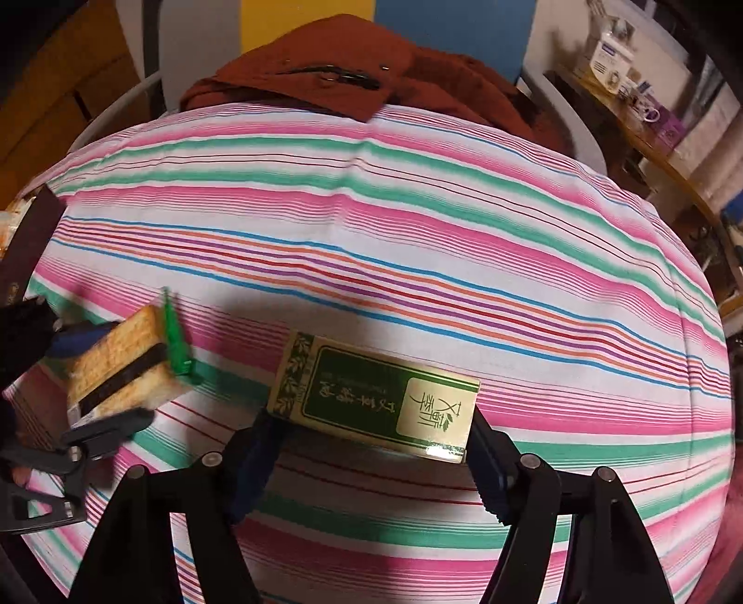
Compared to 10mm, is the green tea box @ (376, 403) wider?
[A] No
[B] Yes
[B]
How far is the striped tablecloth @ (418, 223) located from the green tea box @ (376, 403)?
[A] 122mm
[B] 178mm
[A]
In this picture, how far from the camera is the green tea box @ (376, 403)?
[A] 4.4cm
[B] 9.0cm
[B]
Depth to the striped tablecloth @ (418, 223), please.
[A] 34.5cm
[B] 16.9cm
[B]
